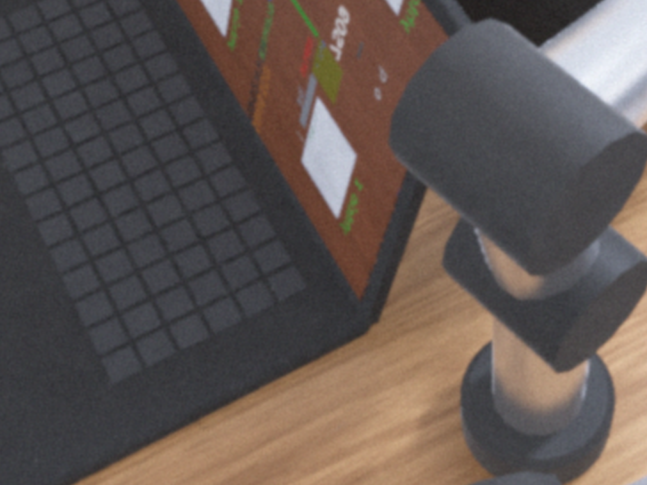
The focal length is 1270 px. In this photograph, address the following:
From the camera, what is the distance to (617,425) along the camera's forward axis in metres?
0.639

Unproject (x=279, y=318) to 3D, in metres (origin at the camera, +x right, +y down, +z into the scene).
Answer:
(-0.022, 0.041, 0.681)

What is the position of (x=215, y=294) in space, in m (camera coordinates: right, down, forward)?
(-0.057, 0.028, 0.692)

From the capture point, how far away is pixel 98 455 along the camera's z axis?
653 mm

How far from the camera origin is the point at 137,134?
0.752 metres

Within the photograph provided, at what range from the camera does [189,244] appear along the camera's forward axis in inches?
27.94

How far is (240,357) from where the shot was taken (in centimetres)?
67.2

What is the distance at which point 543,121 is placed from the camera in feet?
1.260

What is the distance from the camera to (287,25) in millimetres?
664

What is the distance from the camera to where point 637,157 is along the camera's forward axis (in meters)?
0.402

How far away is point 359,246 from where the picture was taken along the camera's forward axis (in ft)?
2.145
